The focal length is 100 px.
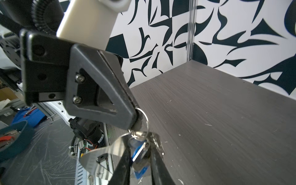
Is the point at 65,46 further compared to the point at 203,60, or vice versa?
the point at 203,60

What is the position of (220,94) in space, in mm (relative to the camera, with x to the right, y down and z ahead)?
(374, 5, 489)

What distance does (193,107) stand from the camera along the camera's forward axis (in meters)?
0.469

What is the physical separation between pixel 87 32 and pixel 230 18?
2.337 feet

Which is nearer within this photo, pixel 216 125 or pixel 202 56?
pixel 216 125

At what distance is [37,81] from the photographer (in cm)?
9.0

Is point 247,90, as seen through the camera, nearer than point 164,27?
Yes

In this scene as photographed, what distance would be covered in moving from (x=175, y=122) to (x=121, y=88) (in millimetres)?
398

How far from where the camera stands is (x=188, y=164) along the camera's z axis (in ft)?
1.045

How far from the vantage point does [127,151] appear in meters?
0.090

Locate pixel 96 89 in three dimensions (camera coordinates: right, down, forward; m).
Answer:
(-0.047, -0.004, 0.111)

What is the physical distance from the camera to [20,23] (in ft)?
0.392

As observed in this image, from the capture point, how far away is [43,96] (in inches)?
4.00

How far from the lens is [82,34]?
0.359ft

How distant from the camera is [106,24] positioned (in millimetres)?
116

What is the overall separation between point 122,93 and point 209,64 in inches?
32.01

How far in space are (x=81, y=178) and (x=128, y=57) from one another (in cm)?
58.6
